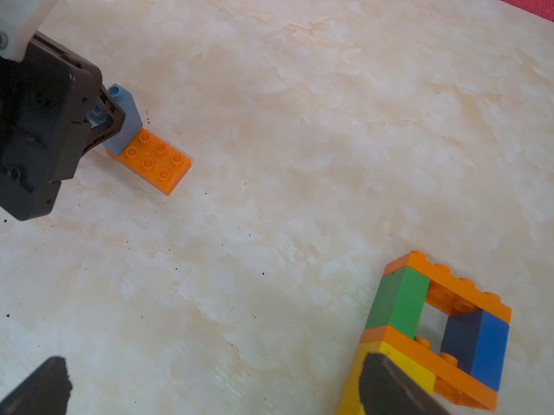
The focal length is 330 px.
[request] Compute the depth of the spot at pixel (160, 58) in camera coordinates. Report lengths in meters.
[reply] About 0.296 meters from the camera.
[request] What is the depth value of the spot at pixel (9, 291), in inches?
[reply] 7.6 inches, roughly.
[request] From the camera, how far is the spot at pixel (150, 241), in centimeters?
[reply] Roughly 22.8 centimeters from the viewpoint.
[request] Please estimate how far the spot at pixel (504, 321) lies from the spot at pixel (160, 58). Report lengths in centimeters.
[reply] Approximately 32.3 centimeters.
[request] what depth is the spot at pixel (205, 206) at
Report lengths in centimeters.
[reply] 24.9 centimeters or so.
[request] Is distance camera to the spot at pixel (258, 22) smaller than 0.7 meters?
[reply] yes
